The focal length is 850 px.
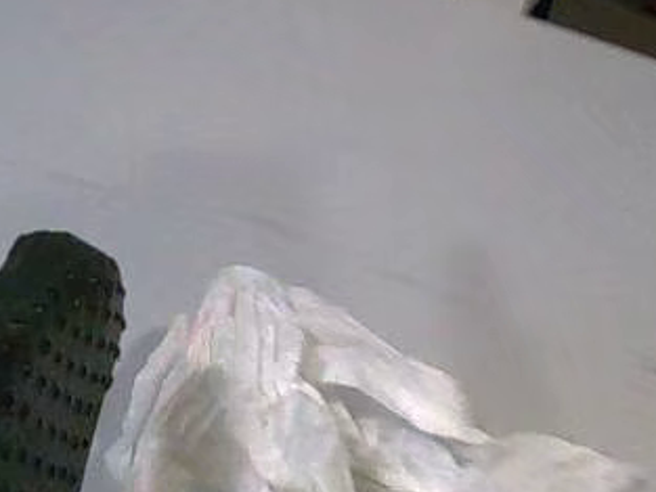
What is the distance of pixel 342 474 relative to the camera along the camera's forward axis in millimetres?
132

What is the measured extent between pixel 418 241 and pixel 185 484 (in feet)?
0.31

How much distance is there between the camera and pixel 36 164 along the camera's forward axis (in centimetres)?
20.2

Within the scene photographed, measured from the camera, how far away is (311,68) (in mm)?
266

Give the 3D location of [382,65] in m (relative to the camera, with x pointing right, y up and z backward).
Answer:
(0.018, 0.059, -0.276)

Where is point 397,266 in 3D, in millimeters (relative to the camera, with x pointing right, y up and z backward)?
(16, -5, -195)

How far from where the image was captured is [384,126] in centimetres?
24.4

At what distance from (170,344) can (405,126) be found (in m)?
0.12

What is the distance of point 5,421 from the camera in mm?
69

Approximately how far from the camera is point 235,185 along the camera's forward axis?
21.0 centimetres

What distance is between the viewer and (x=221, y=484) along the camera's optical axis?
0.427 feet

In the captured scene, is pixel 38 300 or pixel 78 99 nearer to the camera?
pixel 38 300

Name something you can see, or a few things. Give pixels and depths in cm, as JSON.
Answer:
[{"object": "crumpled white tissue", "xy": [311, 484], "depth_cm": 12.9}]

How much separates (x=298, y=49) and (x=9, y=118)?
98 mm

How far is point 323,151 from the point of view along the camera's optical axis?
229 millimetres

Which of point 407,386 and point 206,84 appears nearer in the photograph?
point 407,386

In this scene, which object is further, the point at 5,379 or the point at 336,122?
the point at 336,122

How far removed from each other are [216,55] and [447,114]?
0.07 m
